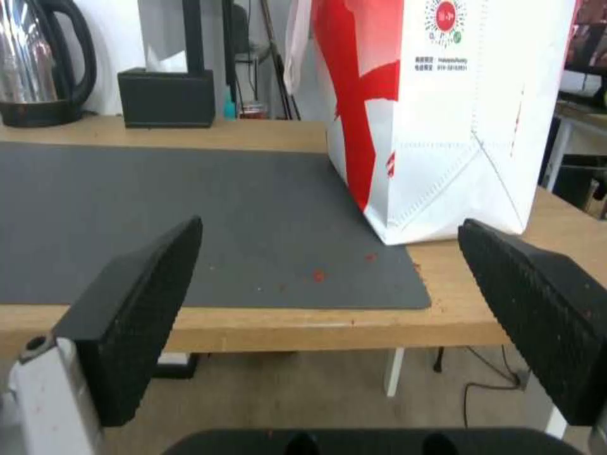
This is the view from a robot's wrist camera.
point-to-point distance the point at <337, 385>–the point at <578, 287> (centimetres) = 127
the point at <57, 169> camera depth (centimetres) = 47
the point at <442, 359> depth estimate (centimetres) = 136
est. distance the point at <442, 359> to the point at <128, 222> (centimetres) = 138
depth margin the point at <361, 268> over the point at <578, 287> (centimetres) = 22
